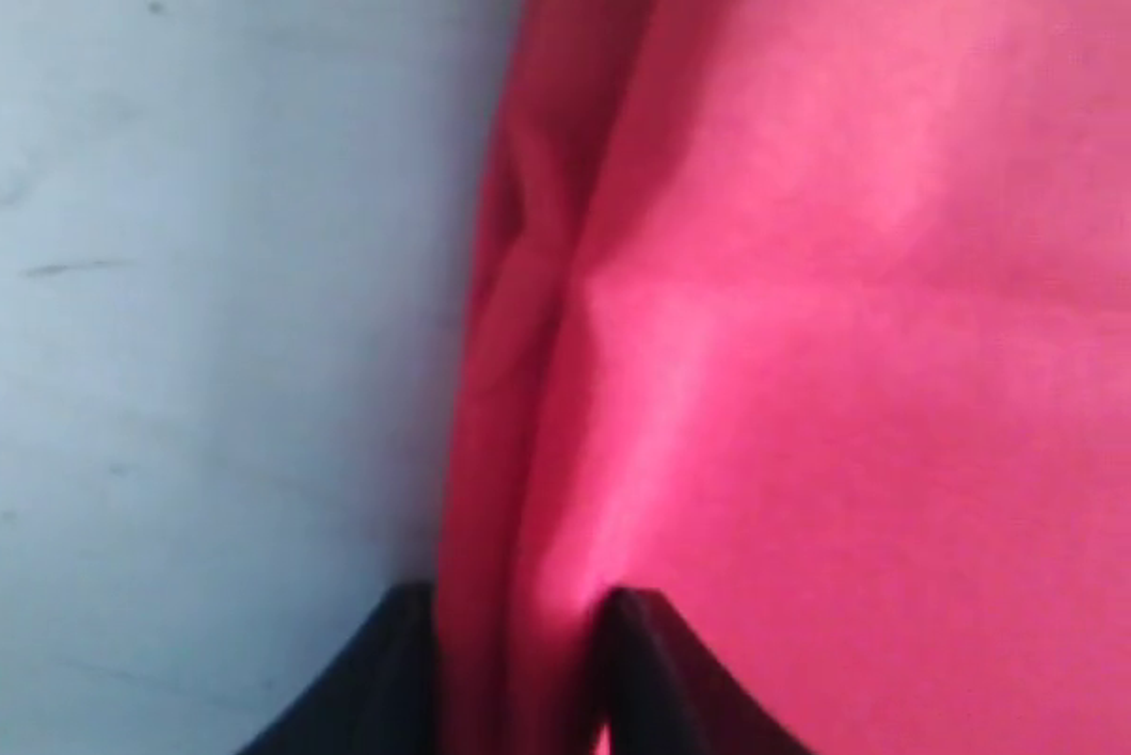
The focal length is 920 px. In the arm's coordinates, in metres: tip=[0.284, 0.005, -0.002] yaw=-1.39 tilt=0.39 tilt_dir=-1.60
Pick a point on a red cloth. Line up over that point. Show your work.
Red cloth: pixel (798, 375)
Where the gripper would land: (537, 656)
Offset right in the image ≈ 0.039 m
Offset up in the image ≈ 0.031 m
Image right, in the arm's axes = (cos(yaw), sin(yaw)) = (cos(-1.39), sin(-1.39)) = (0.180, -0.984)
Image up, in the arm's axes = (-sin(yaw), cos(yaw)) = (0.984, 0.180)
Move = offset right × image right + offset up × image up = 0.039 × (0.180, -0.984) + 0.031 × (0.984, 0.180) = (0.038, -0.033) m
Target = tip + move = (0.284, 0.005) + (0.038, -0.033) = (0.322, -0.028) m
Distance to move = √(0.038² + (-0.033)²) = 0.050 m
Lined up already (within 0.02 m)? 0.050 ≥ 0.02, so no
